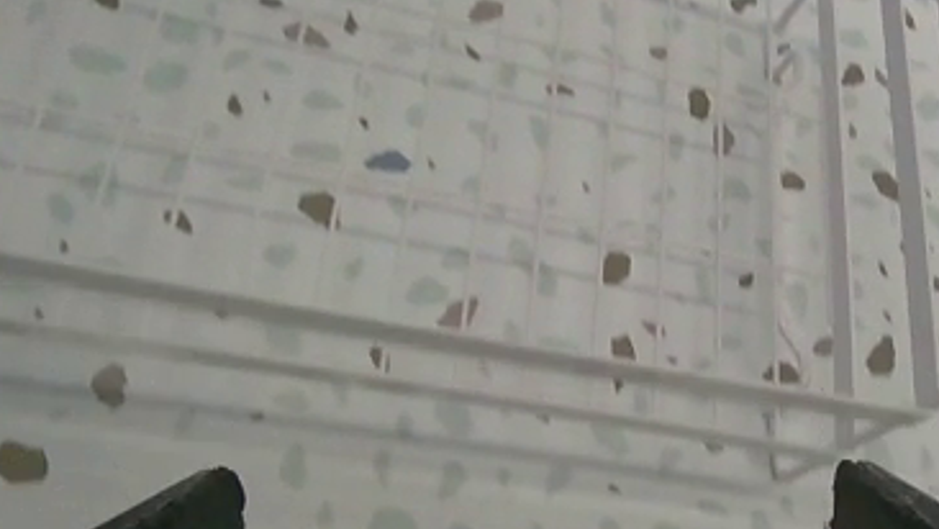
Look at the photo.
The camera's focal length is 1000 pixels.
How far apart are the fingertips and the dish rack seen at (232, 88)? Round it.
From the fingertips, the distance to the dish rack comes to 34 centimeters.

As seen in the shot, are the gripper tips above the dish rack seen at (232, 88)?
No.

